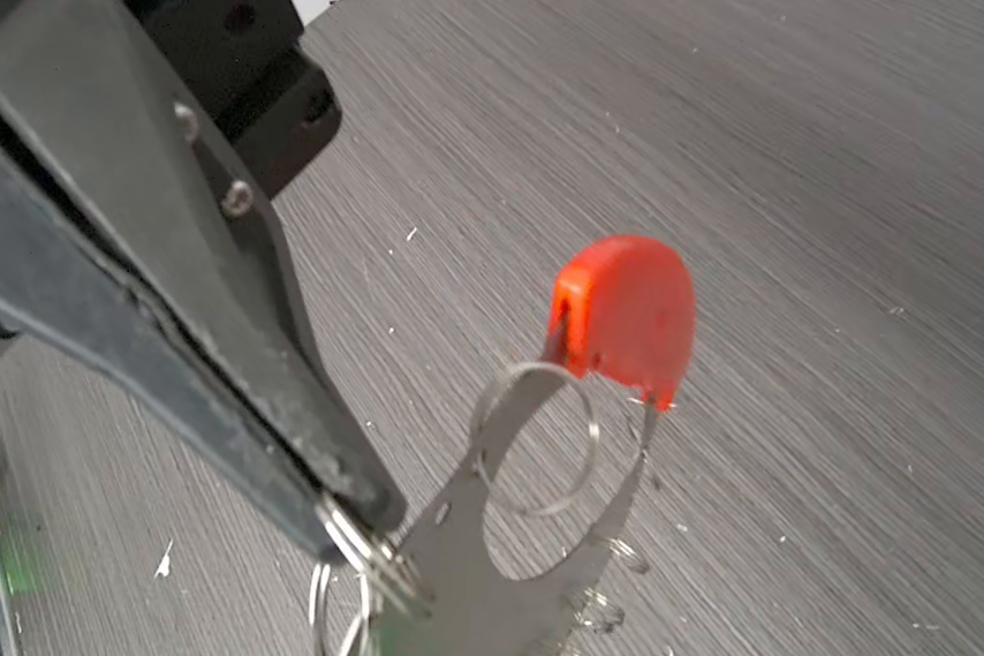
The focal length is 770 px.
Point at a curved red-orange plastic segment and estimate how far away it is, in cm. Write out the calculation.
Pixel: (621, 317)
Endpoints: (601, 374), (656, 241)
Size in pixels = sqrt((656 - 601)**2 + (374 - 241)**2) = 144 px
Real size ~ 2.4 cm
Distance from the camera = focal length * real size / size in pixels = 770 * 2.4 / 144 = 12.8 cm
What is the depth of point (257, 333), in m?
0.099
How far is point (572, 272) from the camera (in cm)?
12.8
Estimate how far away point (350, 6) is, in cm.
65.4
